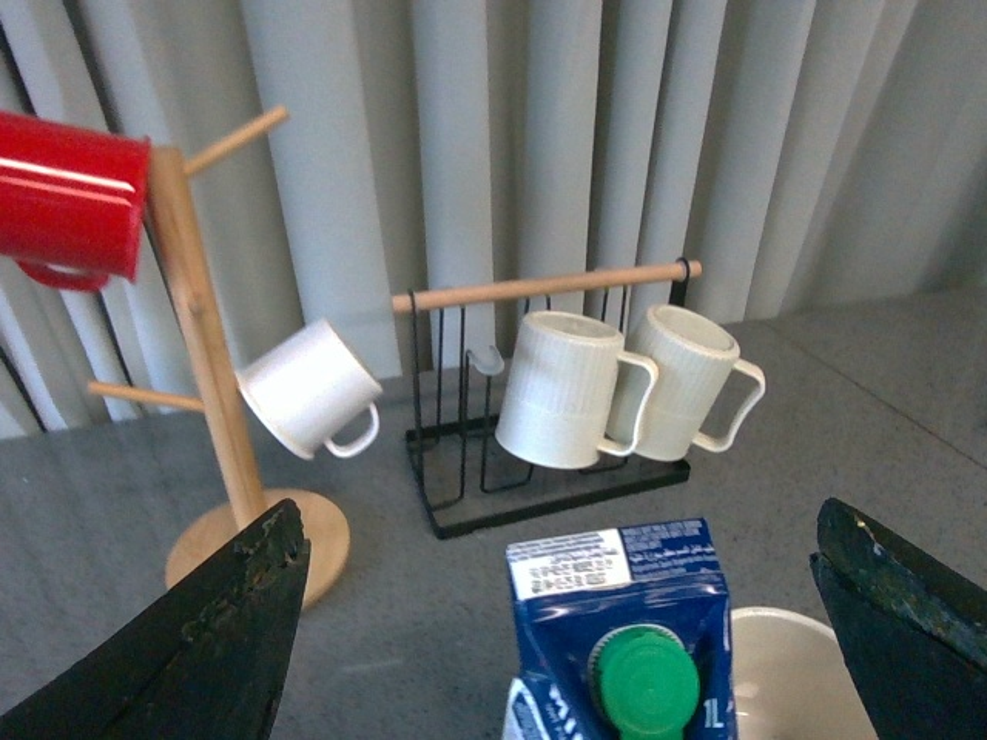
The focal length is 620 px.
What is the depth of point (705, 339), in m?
0.45
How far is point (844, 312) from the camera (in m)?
0.87
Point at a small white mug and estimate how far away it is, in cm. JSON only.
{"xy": [694, 350], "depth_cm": 42.7}
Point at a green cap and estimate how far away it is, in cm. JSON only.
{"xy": [645, 677], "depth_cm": 18.6}
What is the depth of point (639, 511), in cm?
50.9
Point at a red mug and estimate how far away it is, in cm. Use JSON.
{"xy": [73, 184], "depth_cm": 27.3}
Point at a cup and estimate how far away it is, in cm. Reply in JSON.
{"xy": [310, 386], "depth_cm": 38.2}
